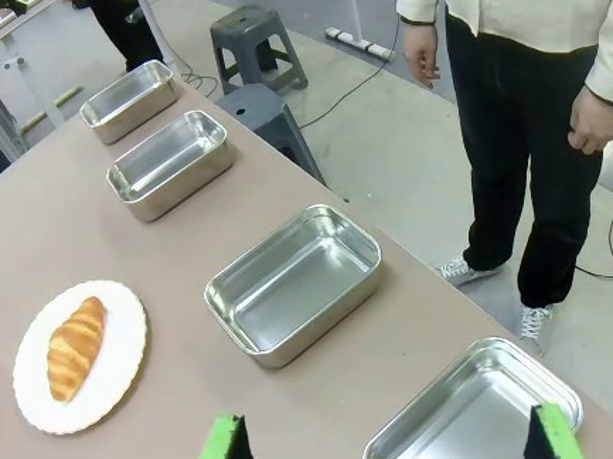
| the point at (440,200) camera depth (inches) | 72.4 |
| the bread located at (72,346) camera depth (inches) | 23.2 |
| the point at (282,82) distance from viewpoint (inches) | 96.5 |
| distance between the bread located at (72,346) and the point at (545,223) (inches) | 39.7 |
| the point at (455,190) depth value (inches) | 72.7 |
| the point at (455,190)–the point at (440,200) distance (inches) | 2.7 |
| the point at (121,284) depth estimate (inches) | 27.2 |
